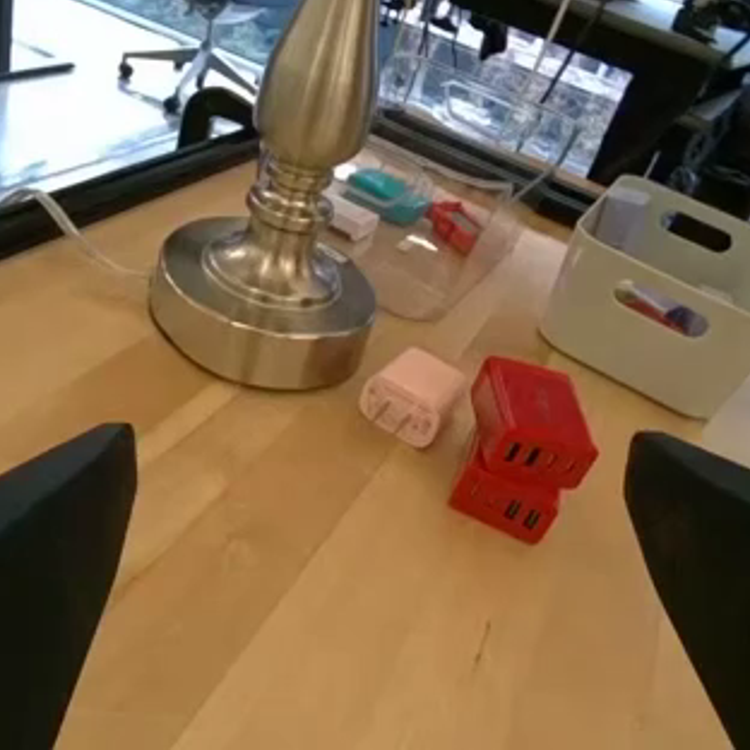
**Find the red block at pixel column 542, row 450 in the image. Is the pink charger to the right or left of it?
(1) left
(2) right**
(1)

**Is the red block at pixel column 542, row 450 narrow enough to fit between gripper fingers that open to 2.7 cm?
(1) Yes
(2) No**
(2)

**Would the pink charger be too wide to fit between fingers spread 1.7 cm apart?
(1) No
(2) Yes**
(2)

